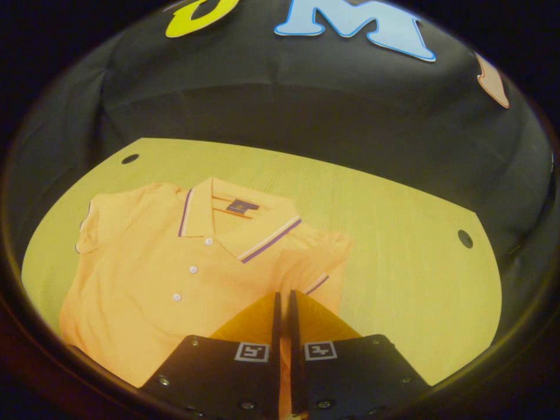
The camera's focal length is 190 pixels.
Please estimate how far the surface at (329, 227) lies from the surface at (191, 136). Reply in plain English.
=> The surface at (329, 227) and the surface at (191, 136) are 0.500 metres apart.
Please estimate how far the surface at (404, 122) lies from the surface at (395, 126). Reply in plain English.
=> The surface at (404, 122) and the surface at (395, 126) are 0.025 metres apart.
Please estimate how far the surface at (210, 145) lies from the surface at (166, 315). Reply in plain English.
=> The surface at (210, 145) and the surface at (166, 315) are 0.412 metres apart.
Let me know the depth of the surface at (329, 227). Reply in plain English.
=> Measured from the camera, the surface at (329, 227) is 0.246 metres away.
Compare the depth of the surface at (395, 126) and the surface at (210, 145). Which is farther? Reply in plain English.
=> Measured from the camera, the farther of the surface at (395, 126) and the surface at (210, 145) is the surface at (210, 145).
